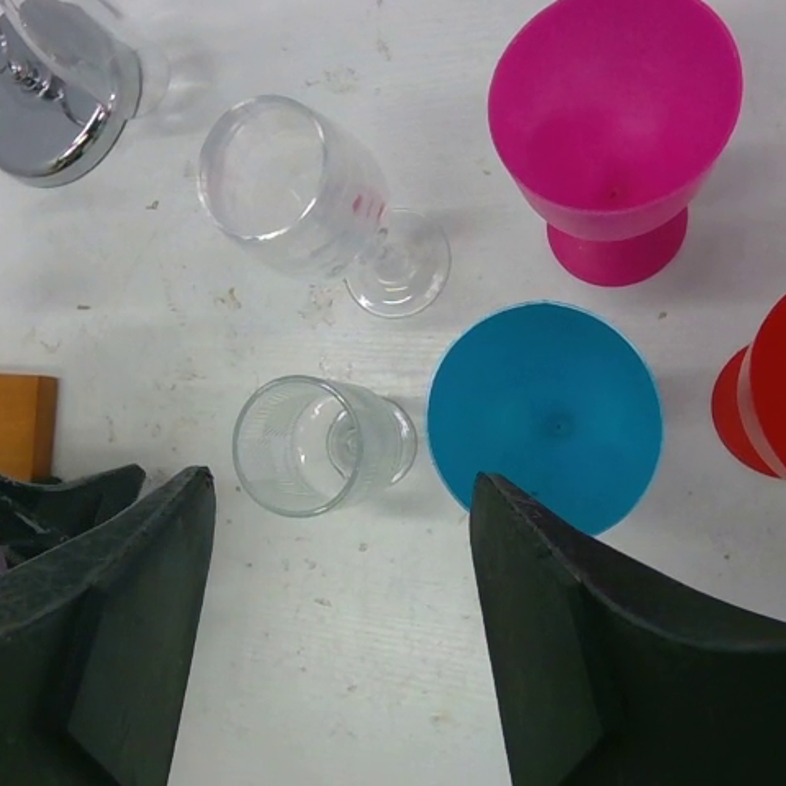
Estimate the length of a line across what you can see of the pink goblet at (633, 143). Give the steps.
Real size ≈ 7.6 cm
Edges: (495, 143), (726, 143)
Size in the image = 726 − 495 = 231 px
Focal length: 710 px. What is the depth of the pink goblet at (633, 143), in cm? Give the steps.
Depth = focal length × real size / size in the image = 710 × 7.6 / 231 = 23.4 cm
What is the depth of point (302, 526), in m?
0.457
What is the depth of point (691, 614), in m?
0.074
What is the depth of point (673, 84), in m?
0.248
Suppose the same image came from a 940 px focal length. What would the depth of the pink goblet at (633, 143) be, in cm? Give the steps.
Depth = focal length × real size / size in the image = 940 × 7.6 / 231 = 30.9 cm
